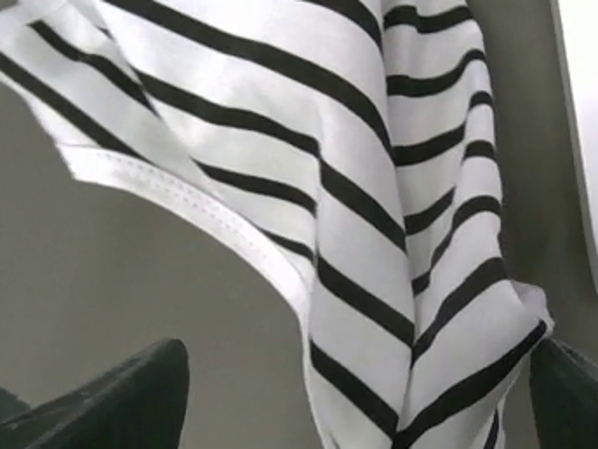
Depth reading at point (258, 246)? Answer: 20.6cm.
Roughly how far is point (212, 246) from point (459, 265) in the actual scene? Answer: 9.4cm.
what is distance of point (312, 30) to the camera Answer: 16.8cm.
